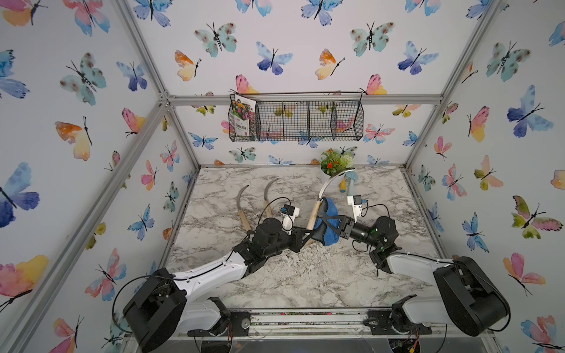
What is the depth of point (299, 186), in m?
1.142
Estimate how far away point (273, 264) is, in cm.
88.8
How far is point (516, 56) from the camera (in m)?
0.657
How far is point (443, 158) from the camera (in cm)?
98.1
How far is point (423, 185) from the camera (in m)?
1.138
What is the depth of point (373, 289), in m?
0.828
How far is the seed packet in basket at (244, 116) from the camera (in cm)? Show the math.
Edges: (244, 96), (244, 136)
Real size ≈ 15.5 cm
Apparent size = 136 - 96 = 40 px
Focal length ≈ 220 px
Depth = focal length · real size / apparent size = 220 · 15.5 / 40 = 85.2 cm
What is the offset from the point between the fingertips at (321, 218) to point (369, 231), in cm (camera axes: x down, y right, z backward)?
3.2, 14.2, 6.6
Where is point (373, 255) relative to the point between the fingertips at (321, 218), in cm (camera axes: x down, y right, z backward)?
10.3, 15.2, 7.4
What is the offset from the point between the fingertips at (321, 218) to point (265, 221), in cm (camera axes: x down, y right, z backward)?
-1.1, -17.6, 12.8
